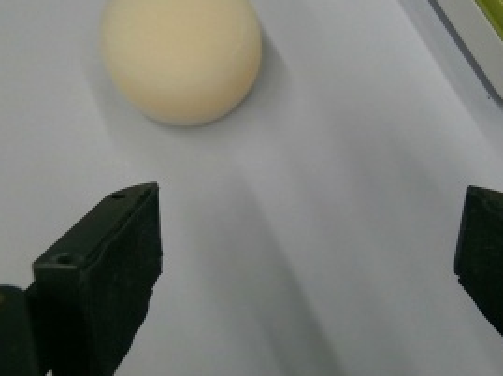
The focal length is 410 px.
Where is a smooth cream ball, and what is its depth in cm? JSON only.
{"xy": [180, 21], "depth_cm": 15.7}
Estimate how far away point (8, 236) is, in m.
0.17
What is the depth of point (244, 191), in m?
0.18
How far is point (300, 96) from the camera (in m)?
0.19
